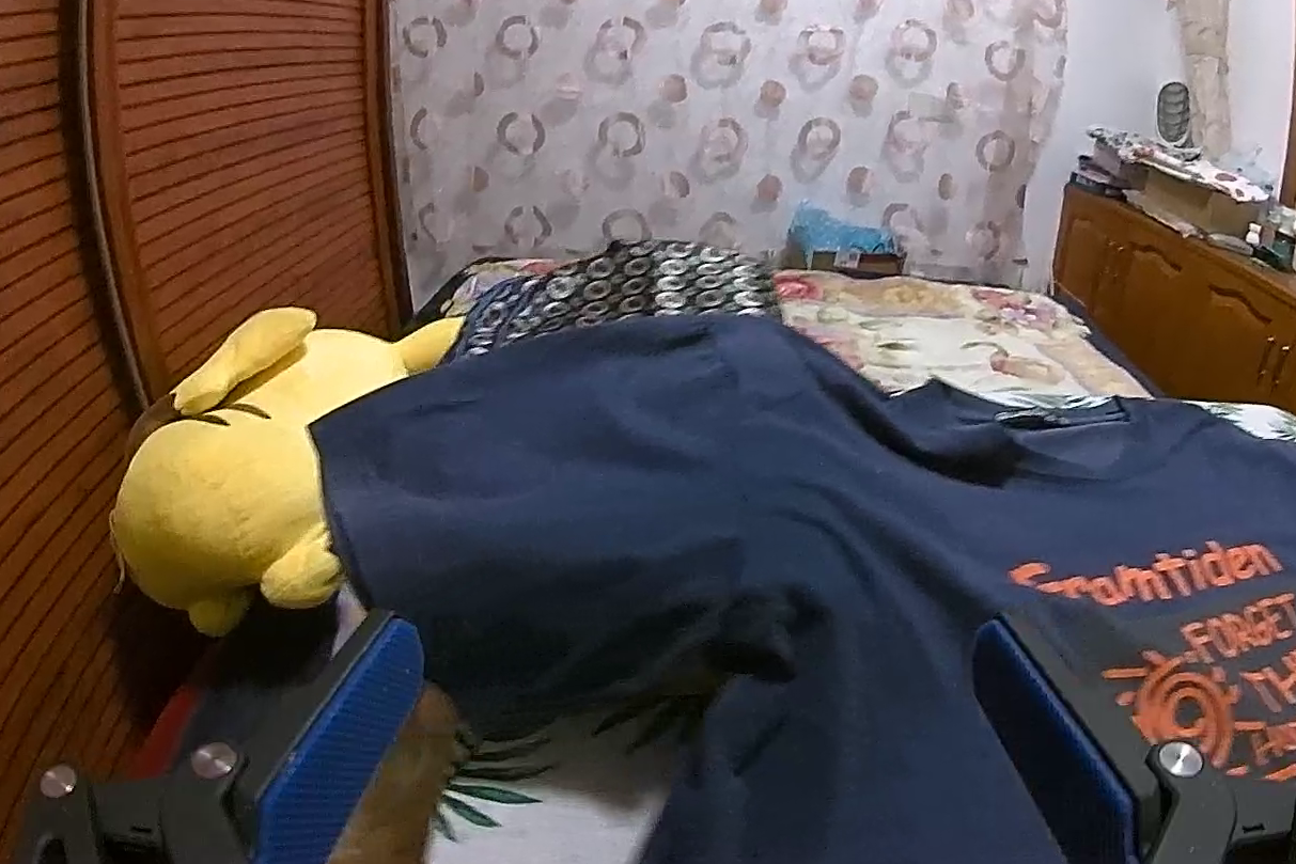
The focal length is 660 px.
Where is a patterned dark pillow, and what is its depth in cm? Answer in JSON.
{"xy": [630, 283], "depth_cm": 40.4}
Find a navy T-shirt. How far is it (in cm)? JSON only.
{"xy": [660, 511], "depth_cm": 22.1}
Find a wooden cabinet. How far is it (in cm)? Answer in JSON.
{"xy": [1239, 328], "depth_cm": 125.9}
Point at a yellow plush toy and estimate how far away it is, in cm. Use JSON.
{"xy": [224, 486], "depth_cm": 41.9}
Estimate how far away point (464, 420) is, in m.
0.272
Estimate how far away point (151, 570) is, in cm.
41.8
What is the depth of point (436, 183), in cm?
194.6
